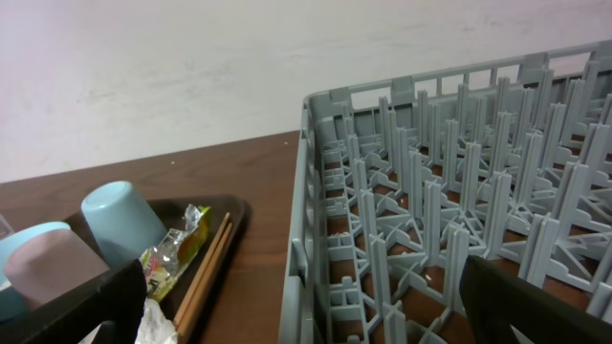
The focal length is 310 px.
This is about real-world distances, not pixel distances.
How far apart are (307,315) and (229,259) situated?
18.6 centimetres

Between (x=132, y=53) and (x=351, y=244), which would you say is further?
(x=132, y=53)

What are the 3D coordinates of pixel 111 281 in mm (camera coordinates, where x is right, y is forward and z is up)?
(-53, 85, -31)

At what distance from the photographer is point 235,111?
23.54 inches

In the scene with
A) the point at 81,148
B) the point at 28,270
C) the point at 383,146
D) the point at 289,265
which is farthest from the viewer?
the point at 81,148

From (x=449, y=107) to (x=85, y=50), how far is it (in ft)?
2.038

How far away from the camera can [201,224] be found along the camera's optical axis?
34.6 cm

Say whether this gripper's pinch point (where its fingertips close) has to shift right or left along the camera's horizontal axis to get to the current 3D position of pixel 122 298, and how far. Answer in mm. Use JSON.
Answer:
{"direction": "left", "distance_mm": 51}

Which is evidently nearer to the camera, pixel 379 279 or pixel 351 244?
pixel 379 279

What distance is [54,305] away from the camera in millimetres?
73

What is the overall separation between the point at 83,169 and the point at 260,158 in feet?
1.379

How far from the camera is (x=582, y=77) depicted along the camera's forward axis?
16.26 inches

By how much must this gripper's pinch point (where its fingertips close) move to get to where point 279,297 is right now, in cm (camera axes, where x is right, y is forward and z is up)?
(-2.1, 19.1, -8.2)

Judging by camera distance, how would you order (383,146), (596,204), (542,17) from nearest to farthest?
(596,204) → (383,146) → (542,17)

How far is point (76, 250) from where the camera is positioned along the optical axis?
28.3cm

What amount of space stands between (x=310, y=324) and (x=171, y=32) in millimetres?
535

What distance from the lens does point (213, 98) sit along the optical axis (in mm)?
587

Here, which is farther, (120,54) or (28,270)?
(120,54)

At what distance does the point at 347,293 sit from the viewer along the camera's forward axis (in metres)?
0.260

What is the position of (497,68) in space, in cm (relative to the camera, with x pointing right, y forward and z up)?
(28.0, 44.3, 14.7)

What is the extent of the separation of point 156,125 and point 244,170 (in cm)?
23.9

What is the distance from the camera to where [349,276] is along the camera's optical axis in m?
0.288

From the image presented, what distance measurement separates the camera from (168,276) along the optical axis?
31.6cm

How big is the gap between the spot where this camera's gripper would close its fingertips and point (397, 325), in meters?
0.090

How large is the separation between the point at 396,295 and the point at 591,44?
45.1cm

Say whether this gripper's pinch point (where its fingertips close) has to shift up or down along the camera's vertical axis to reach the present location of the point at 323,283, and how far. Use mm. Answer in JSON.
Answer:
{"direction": "down", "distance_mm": 57}

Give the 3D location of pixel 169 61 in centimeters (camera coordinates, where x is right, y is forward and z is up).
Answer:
(-24.0, 55.5, 19.6)
